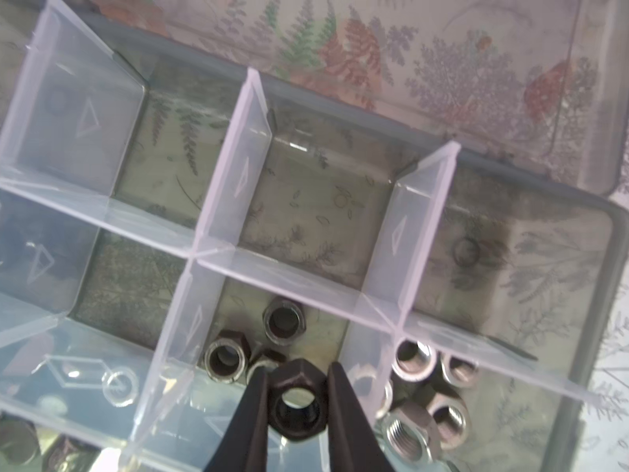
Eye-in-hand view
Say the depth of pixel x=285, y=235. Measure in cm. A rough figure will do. Close to 15cm.
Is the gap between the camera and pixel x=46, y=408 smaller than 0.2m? Yep
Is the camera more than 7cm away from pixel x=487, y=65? Yep
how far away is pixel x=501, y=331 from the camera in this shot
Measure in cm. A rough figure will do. Approximately 15cm.
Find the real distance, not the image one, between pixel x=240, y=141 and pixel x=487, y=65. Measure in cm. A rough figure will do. Around 15cm.
